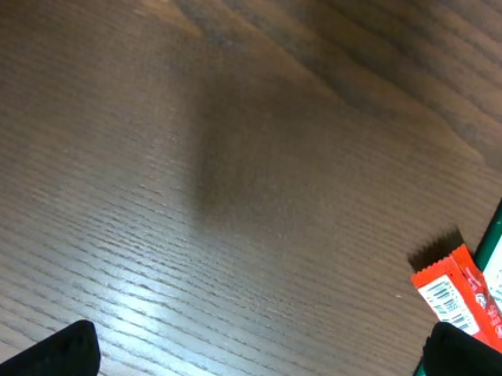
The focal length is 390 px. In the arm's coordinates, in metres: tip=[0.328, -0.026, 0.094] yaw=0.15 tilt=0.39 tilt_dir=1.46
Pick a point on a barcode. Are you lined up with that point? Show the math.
Barcode: at (441, 295)
Going straight down, the gripper lands at: (236, 257)
Error right in the image ~ 0.103 m
Error up in the image ~ -0.017 m
Image right, in the arm's axes = (cos(yaw), sin(yaw)) = (cos(0.15), sin(0.15)) = (0.989, 0.149)
Image up, in the arm's axes = (-sin(yaw), cos(yaw)) = (-0.149, 0.989)
Move = error right * image right + error up * image up = 0.103 * (0.989, 0.149) + (-0.017) * (-0.149, 0.989) = (0.104, -0.001) m
Goal = tip + move = (0.328, -0.026) + (0.104, -0.001) = (0.432, -0.027) m
Distance to move = sqrt(0.104**2 + (-0.001)**2) = 0.104 m
Lined up (within 0.02 m)? 0.104 >= 0.02, so no
